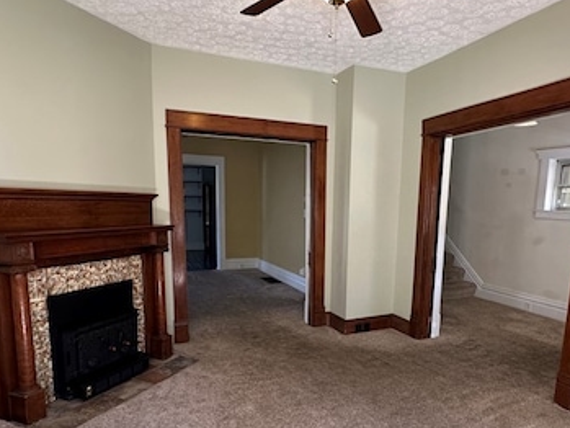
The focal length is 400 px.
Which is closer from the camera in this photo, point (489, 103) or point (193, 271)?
point (489, 103)

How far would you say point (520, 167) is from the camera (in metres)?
5.18

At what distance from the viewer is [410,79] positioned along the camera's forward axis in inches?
158

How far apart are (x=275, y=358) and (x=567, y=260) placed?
371 centimetres

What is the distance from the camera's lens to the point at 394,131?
4.07 m

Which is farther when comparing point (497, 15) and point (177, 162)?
point (177, 162)

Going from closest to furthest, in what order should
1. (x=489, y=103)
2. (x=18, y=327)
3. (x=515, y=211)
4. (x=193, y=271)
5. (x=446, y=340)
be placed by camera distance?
1. (x=18, y=327)
2. (x=489, y=103)
3. (x=446, y=340)
4. (x=515, y=211)
5. (x=193, y=271)

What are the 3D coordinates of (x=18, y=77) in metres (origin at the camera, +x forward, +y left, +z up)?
(2.67, 1.54, 0.76)

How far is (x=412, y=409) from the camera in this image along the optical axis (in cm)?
240

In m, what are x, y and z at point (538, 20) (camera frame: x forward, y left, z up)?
(2.72, -1.67, 1.24)

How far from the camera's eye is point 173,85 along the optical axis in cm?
374

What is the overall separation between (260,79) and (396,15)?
4.89 feet

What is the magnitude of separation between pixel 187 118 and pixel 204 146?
378 centimetres

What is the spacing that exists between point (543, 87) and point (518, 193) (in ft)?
9.62

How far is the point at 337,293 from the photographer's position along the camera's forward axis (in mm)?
4119

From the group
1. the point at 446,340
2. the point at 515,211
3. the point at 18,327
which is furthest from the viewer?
the point at 515,211

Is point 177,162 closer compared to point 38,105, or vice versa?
point 38,105

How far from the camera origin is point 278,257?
6.97m

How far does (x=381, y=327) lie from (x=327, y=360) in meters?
1.06

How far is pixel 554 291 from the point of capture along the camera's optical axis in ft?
15.0

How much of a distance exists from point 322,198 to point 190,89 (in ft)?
5.12

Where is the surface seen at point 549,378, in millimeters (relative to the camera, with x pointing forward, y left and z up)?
(2803, -2055, -1272)

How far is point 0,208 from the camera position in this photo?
2.48 meters
